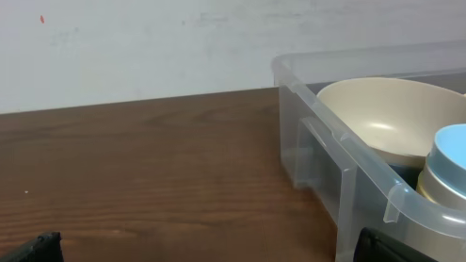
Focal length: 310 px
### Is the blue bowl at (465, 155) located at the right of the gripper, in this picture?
yep

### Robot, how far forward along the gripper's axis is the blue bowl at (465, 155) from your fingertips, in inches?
around 4.6 in

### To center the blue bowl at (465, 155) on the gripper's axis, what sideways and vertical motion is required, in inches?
7.4 in to the right and 1.3 in down

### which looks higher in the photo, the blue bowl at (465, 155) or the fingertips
the blue bowl at (465, 155)

